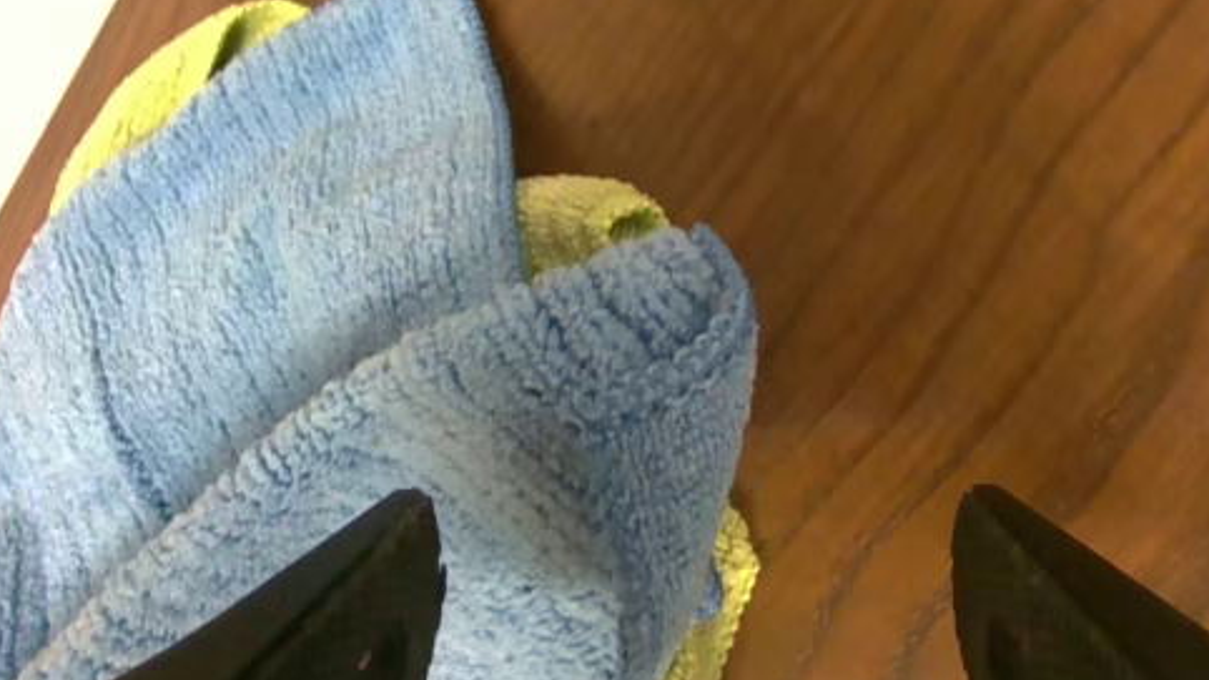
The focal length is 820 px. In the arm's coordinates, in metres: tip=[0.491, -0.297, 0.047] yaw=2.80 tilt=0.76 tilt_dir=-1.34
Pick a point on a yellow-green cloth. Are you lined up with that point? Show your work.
Yellow-green cloth: pixel (583, 212)
Going straight down, the gripper lands at: (683, 554)
Error right in the image ≈ -0.032 m
Error up in the image ≈ 0.050 m
Image right, in the arm's axes = (cos(yaw), sin(yaw)) = (cos(2.80), sin(2.80)) = (-0.942, 0.335)
Image up, in the arm's axes = (-sin(yaw), cos(yaw)) = (-0.335, -0.942)
Move = error right × image right + error up × image up = -0.032 × (-0.942, 0.335) + 0.050 × (-0.335, -0.942) = (0.013, -0.058) m
New position = tip + move = (0.491, -0.297) + (0.013, -0.058) = (0.504, -0.355) m
Length of the move = √(0.013² + (-0.058)²) = 0.059 m
Lined up (within 0.02 m)? 0.059 ≥ 0.02, so no
